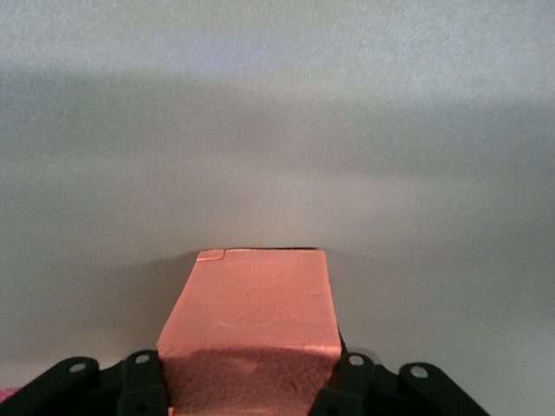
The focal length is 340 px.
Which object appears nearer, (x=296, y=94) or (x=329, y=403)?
(x=329, y=403)

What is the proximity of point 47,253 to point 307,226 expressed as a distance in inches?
4.75

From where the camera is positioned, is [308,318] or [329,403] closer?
[329,403]

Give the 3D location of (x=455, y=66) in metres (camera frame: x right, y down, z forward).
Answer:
(0.072, -0.060, 0.137)

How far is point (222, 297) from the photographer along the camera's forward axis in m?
0.125

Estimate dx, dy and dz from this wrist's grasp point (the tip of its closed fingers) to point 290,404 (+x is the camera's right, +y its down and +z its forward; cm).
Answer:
(1.4, 0.4, -5.0)

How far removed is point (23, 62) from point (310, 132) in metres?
0.112

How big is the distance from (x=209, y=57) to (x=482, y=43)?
0.358ft

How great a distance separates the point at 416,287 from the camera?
17.6 cm

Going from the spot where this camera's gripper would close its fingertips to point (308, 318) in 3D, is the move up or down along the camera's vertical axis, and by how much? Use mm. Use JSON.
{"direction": "up", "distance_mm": 25}

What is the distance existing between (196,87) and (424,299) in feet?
0.504

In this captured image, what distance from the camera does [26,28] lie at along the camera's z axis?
0.396ft

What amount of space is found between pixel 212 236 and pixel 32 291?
0.301 ft

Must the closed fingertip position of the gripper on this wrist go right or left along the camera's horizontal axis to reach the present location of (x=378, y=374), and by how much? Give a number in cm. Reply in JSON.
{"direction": "right", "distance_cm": 4.2}

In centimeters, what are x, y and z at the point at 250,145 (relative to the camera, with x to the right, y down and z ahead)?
(-1.3, -2.8, 14.2)

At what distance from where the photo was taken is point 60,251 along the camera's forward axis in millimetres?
154

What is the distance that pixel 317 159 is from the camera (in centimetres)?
14.7

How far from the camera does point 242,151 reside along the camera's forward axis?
0.143 meters

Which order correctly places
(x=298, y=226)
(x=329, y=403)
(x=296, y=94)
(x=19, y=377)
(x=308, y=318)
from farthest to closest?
(x=19, y=377)
(x=298, y=226)
(x=296, y=94)
(x=308, y=318)
(x=329, y=403)

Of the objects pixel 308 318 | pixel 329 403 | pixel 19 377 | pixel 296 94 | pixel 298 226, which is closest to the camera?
pixel 329 403

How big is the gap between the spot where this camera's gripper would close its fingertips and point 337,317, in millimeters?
44

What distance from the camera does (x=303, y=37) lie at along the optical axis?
0.422 ft

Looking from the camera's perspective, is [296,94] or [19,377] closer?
[296,94]

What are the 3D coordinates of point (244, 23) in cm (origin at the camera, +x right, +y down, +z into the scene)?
(-1.3, -7.1, 12.5)

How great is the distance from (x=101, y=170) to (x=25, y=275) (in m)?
0.066

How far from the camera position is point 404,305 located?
0.179m

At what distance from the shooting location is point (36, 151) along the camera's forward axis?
0.137m
